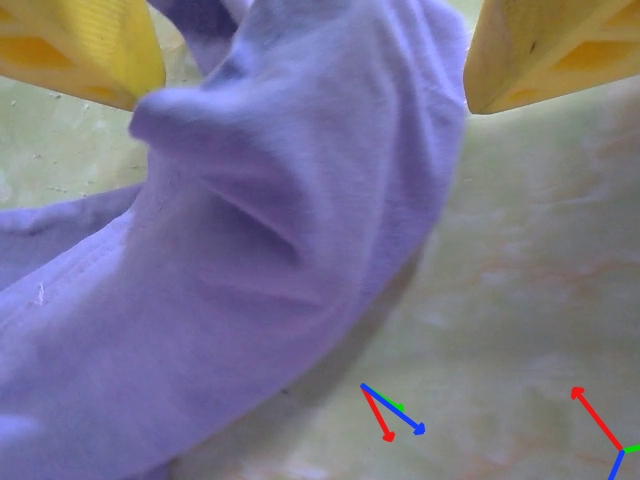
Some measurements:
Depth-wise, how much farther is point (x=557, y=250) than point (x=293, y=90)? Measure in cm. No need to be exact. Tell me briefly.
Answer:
That's about 4 centimeters.
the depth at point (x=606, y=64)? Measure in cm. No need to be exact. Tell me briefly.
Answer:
Estimated at 7 centimeters.
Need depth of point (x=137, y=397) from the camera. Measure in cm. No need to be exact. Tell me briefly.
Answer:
I'd estimate 12 centimeters.
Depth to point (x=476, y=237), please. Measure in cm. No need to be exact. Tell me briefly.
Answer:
About 13 centimeters.
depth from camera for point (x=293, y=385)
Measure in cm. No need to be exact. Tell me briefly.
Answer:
About 15 centimeters from the camera.
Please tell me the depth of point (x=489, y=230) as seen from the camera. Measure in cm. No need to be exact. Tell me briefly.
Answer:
Point (x=489, y=230) sits about 13 centimeters away.
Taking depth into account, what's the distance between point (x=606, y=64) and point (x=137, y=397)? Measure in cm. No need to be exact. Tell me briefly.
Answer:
Roughly 14 centimeters.
